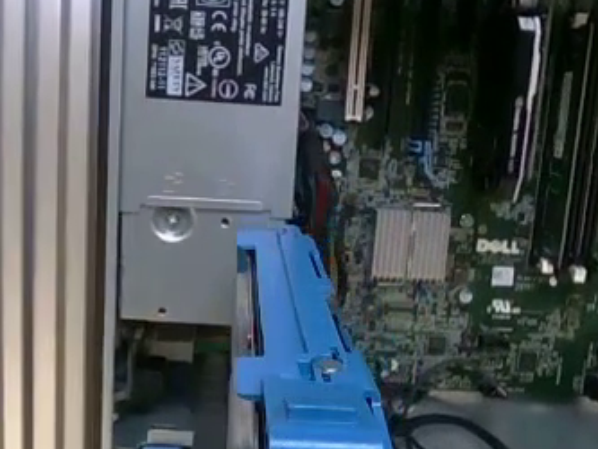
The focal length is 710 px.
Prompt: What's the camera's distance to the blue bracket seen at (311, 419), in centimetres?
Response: 11.4 cm

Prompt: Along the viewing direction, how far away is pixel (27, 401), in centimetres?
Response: 44.2 cm

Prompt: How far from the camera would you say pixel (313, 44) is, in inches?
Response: 15.7 in

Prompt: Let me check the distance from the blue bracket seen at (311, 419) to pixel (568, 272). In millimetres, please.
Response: 347 mm

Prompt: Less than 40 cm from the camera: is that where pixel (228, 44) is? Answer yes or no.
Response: yes

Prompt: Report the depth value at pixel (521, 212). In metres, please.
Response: 0.429 m

